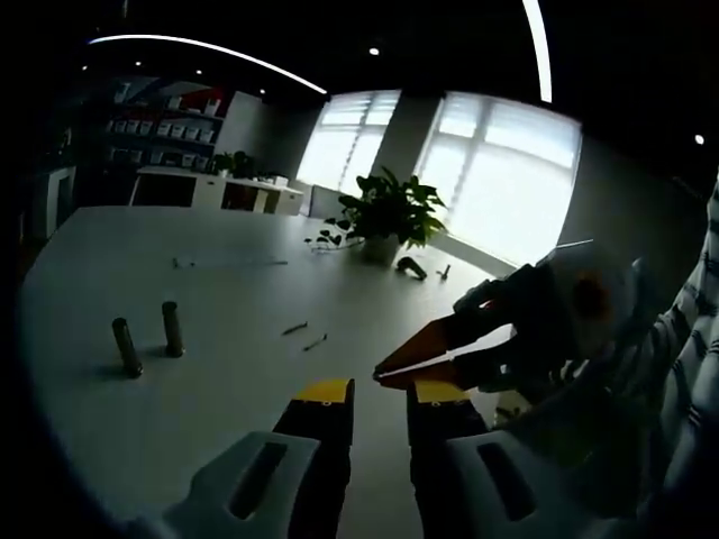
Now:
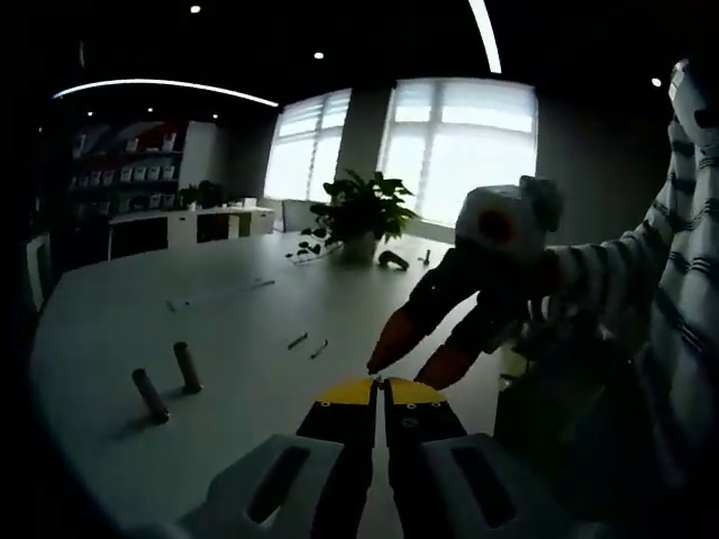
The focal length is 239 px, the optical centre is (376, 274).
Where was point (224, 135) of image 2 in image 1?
[268, 111]
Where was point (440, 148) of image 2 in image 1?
[479, 167]
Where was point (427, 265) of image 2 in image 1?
[444, 280]
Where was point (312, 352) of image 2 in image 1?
[307, 344]
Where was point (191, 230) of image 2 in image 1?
[217, 196]
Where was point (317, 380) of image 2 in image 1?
[306, 373]
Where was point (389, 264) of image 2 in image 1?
[407, 271]
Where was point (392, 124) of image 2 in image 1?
[436, 133]
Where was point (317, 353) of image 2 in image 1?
[312, 346]
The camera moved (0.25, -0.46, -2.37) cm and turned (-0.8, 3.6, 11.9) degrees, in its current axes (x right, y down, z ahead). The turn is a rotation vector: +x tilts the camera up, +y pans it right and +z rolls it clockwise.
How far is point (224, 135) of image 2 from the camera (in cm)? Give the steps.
In image 1: (268, 111)
Lens distortion: too large to triangulate
Estimated depth ≈ 393.2 cm
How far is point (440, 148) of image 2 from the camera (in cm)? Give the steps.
In image 1: (479, 167)
Lens distortion: too large to triangulate
Estimated depth ≈ 232.3 cm
